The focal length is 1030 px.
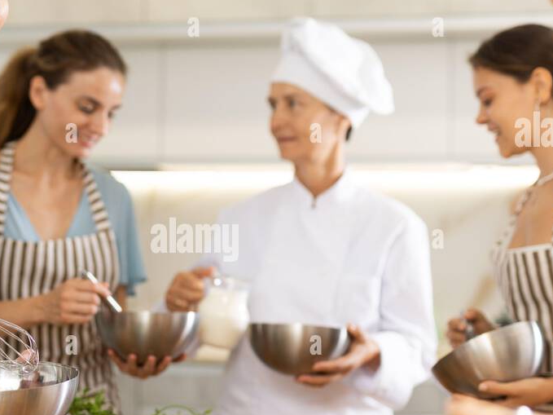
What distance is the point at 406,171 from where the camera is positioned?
368 centimetres

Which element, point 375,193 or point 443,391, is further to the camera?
point 443,391

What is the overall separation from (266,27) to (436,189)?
823 mm

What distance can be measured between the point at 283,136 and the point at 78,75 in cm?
52

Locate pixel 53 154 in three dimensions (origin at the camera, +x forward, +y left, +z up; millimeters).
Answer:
(2565, 558, 133)

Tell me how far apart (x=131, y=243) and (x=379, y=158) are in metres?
1.14

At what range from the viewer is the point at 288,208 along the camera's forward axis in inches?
102

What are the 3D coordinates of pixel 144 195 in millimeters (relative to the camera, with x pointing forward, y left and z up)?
(3763, 482, 45)

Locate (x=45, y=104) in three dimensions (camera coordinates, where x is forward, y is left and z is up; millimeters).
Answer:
(2513, 565, 252)

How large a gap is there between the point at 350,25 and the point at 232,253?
1117 millimetres

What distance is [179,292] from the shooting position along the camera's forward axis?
7.71 feet

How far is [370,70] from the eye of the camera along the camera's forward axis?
8.41ft

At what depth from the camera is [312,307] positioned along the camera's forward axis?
2455mm

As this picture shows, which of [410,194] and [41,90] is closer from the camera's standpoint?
[41,90]

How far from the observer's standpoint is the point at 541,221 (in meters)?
2.14

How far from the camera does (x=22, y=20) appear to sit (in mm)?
3574

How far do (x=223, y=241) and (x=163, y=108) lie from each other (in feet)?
3.63

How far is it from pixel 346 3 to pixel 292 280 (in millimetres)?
1297

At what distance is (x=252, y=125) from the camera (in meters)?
3.59

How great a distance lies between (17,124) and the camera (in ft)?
8.53

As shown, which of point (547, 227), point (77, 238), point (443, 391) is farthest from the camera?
point (443, 391)

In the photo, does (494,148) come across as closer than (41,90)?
No

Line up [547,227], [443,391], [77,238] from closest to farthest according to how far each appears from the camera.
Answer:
[547,227] < [77,238] < [443,391]
